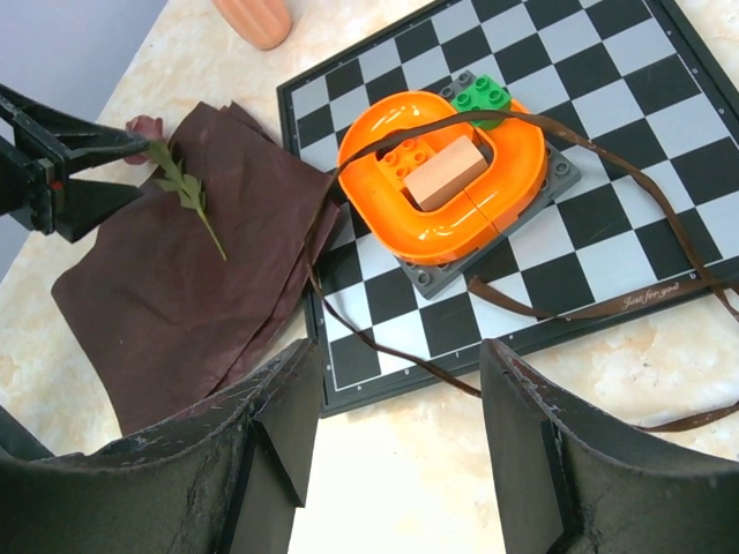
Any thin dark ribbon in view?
Yes.

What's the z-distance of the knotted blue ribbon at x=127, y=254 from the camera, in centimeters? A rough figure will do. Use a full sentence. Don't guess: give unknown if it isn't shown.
unknown

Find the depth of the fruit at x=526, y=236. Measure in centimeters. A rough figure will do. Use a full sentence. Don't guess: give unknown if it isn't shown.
unknown

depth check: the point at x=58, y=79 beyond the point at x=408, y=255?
Yes.

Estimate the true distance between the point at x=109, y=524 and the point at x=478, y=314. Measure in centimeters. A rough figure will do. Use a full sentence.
The direct distance between the point at x=109, y=524 and the point at x=478, y=314 works out to 28 centimeters.

